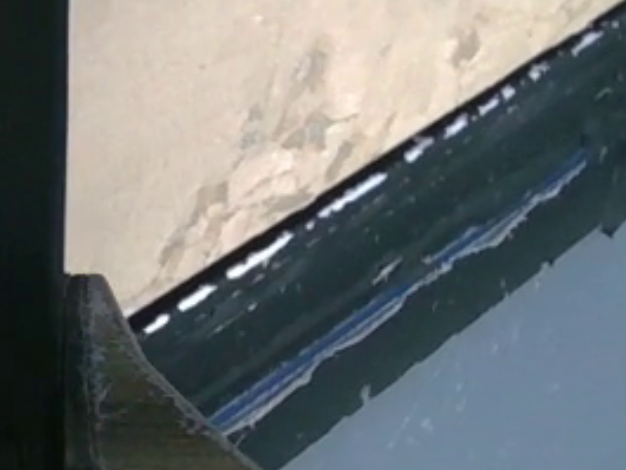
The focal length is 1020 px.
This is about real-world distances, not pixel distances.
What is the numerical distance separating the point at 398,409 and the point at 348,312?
0.086 m

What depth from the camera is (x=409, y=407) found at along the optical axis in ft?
1.460

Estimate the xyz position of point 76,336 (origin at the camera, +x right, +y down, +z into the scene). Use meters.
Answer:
(-0.027, 0.012, 0.116)

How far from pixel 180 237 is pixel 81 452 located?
20.0 cm

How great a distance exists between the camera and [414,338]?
0.409 metres

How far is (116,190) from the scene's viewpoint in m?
0.255

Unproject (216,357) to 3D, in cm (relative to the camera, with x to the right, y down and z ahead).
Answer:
(-3.1, 3.8, 32.5)

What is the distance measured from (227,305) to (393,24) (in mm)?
97

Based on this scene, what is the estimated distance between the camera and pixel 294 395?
1.205 ft

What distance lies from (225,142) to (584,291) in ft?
0.927

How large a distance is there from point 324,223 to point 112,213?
0.089 m

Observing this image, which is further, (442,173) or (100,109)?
(442,173)

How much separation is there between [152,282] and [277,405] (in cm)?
9.1

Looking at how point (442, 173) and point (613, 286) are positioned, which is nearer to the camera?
point (442, 173)

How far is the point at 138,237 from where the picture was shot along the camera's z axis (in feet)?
0.894

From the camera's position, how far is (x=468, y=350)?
1.494ft

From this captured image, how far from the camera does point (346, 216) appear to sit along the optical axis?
0.336m

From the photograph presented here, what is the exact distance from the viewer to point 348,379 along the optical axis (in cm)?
38.9

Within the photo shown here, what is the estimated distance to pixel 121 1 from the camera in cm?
22.1

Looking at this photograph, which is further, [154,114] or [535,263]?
[535,263]

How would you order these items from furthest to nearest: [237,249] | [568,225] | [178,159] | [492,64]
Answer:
[568,225]
[492,64]
[237,249]
[178,159]

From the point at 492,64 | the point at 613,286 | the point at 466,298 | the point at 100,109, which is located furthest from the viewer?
the point at 613,286

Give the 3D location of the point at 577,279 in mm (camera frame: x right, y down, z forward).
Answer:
(115, 18, 497)
